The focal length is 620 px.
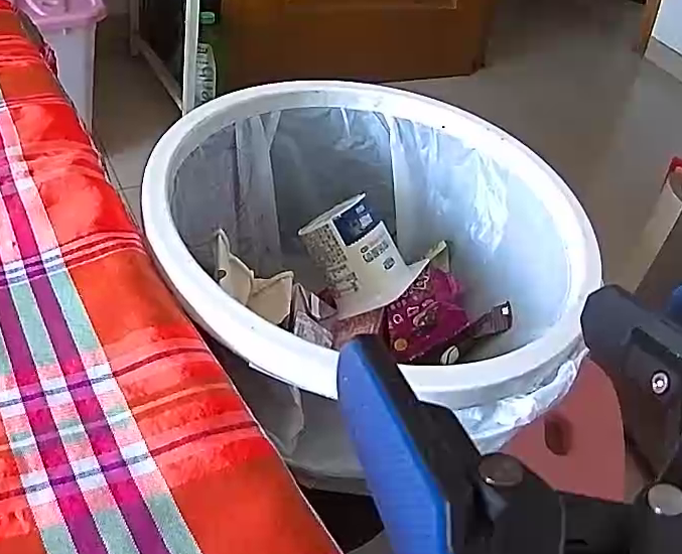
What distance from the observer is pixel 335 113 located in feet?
1.294

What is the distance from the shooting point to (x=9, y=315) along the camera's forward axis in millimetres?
212

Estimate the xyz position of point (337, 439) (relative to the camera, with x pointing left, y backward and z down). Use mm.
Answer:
(-1, -241, 64)

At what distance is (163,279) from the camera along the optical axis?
0.248 m

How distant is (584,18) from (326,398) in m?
2.728

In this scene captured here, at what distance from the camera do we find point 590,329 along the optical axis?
0.526 feet

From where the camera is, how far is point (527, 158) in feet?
1.197

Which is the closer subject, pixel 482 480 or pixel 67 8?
pixel 482 480

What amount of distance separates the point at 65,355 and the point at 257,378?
0.074 metres

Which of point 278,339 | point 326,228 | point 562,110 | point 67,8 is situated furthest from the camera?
point 562,110

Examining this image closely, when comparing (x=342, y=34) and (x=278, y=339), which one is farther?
(x=342, y=34)

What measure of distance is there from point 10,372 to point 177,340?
0.204 feet

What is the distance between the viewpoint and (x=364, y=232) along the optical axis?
367 mm

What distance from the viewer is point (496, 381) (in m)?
0.234

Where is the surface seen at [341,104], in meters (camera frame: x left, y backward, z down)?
(-0.002, -0.392, -0.110)

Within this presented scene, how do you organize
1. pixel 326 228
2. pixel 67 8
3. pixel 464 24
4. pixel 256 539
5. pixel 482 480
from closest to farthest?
pixel 482 480, pixel 256 539, pixel 326 228, pixel 67 8, pixel 464 24

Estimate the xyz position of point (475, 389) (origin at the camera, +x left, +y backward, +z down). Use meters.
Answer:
(-0.053, -0.231, 0.043)

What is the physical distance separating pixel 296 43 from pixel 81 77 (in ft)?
1.811

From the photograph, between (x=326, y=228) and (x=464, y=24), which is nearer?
(x=326, y=228)

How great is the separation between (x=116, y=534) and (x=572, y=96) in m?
1.861

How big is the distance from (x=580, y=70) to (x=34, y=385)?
210.9cm

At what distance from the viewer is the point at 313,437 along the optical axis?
0.241 meters

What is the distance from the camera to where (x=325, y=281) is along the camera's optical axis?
38.4 cm
